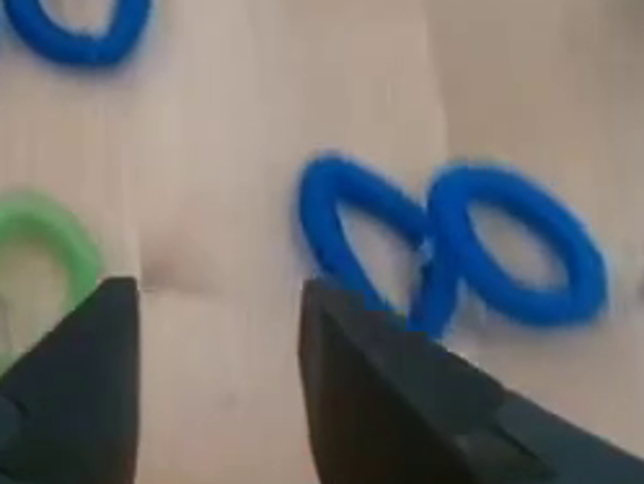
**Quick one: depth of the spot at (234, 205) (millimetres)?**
239 mm

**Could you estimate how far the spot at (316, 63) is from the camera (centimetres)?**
26.1 cm

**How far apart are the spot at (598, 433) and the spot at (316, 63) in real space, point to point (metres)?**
0.130 m

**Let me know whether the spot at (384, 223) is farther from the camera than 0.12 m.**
yes

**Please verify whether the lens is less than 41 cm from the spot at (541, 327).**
yes

